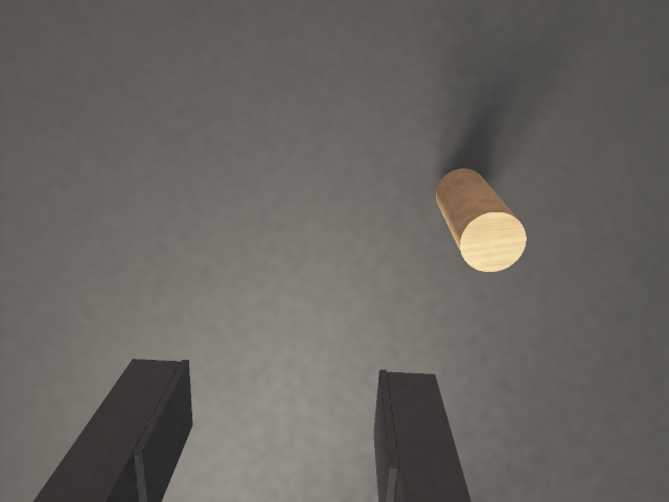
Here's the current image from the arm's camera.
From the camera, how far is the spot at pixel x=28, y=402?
31.7 centimeters
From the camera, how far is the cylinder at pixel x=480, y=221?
19.5 centimeters
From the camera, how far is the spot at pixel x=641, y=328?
28.4 centimeters
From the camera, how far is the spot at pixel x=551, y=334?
28.7 centimeters
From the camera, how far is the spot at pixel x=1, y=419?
32.4 centimeters
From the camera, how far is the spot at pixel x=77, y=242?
27.3 centimeters
